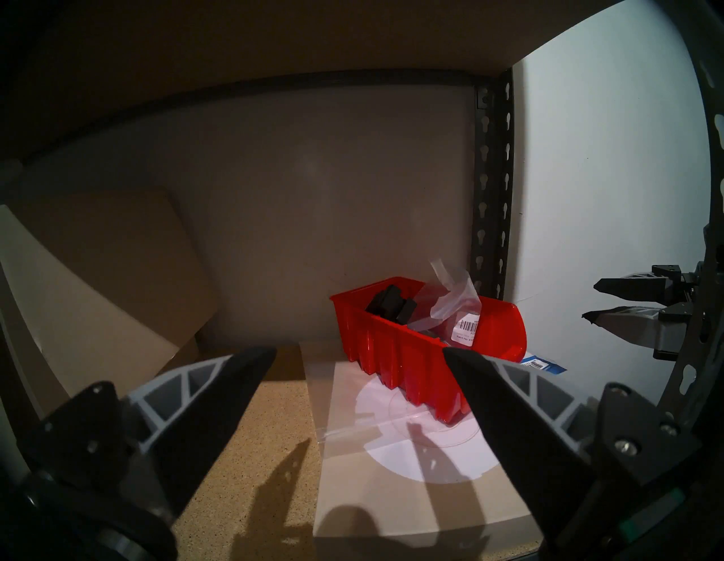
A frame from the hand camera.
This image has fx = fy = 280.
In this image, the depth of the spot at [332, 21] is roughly 0.19 m.
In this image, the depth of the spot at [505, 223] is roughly 0.35 m.
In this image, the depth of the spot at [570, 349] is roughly 0.47 m.
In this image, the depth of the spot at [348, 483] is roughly 0.16 m.
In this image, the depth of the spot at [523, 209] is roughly 0.39 m.
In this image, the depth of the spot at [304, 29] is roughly 0.20 m.
